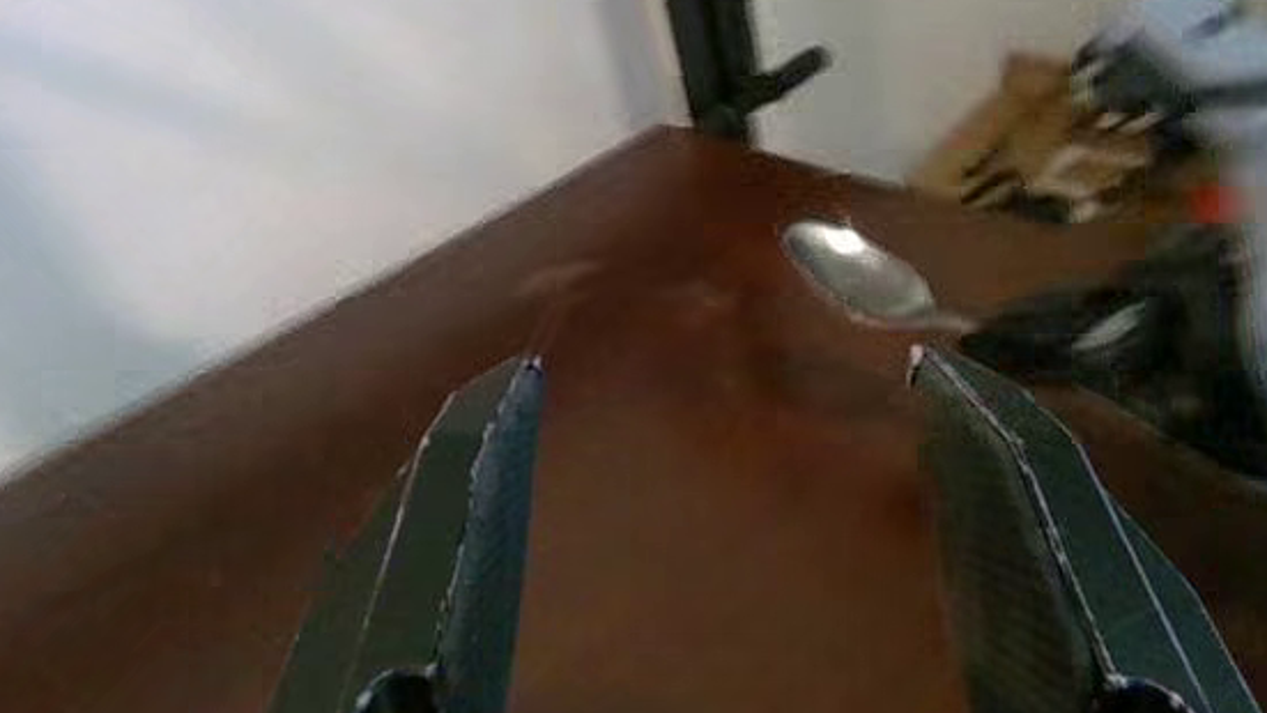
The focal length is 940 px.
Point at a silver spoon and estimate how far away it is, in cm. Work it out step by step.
Pixel: (872, 284)
Edge pixels: (853, 317), (894, 256)
Apparent size = √((894 - 853)² + (317 - 256)²) = 73 px
Physical size ≈ 2.7 cm
Depth = focal length × physical size / apparent size = 940 × 2.7 / 73 = 34.8 cm
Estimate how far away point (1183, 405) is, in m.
0.273
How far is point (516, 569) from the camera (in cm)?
8.8
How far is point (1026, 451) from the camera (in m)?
0.083
